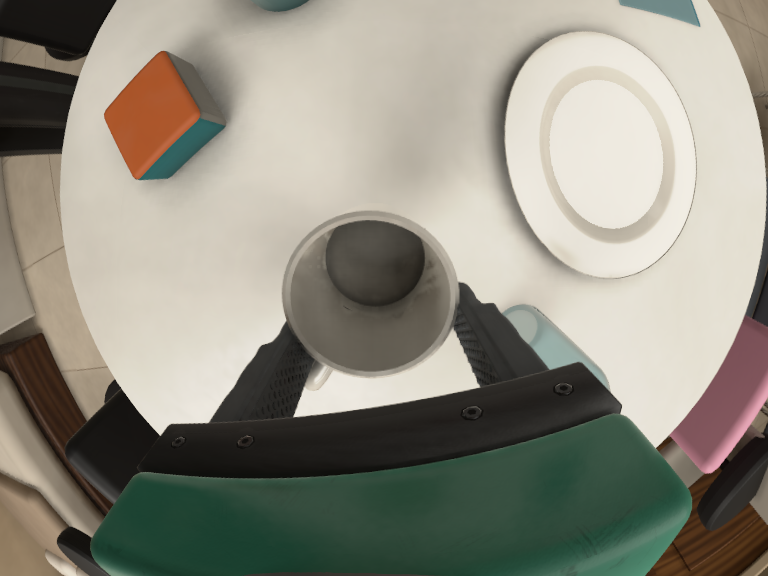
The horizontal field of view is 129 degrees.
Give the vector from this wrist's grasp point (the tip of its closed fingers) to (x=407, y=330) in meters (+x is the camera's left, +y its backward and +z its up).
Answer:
(-0.015, -0.006, -0.007)

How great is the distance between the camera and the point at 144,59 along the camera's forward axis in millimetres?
245

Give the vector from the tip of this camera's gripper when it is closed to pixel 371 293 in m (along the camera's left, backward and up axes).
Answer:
(0.006, -0.052, 0.013)

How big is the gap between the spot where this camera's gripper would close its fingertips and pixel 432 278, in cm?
4.0

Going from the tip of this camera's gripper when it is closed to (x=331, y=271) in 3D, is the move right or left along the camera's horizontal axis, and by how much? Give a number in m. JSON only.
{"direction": "left", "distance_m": 0.034}

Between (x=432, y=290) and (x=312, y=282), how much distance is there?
0.069m

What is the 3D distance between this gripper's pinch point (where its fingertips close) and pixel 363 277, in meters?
0.056

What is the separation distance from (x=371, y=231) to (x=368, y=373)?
0.332ft

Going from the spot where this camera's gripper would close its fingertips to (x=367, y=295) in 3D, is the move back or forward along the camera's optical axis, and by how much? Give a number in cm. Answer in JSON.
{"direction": "forward", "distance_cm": 5.3}

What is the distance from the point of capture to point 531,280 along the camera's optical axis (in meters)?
0.321

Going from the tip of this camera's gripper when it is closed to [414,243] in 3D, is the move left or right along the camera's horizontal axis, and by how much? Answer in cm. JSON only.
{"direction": "right", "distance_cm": 2.3}

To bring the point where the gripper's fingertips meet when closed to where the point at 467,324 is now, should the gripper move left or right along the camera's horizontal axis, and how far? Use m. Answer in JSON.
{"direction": "right", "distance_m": 0.035}

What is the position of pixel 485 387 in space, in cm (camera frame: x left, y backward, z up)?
(-2.3, -7.2, -2.2)

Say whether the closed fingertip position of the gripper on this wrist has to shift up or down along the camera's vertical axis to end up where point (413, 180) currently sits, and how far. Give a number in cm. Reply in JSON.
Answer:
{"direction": "up", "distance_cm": 11.3}

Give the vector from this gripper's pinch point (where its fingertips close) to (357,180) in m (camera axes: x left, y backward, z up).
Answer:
(0.021, -0.108, 0.113)

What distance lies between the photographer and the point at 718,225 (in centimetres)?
29.6

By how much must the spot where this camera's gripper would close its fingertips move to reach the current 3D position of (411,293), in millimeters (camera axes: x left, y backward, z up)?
(-21, -48, 13)

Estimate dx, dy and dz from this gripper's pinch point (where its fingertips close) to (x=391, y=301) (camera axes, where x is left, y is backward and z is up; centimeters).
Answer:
(-0.8, -5.4, 0.7)

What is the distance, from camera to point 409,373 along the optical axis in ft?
1.156

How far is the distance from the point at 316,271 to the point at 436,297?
0.074 metres
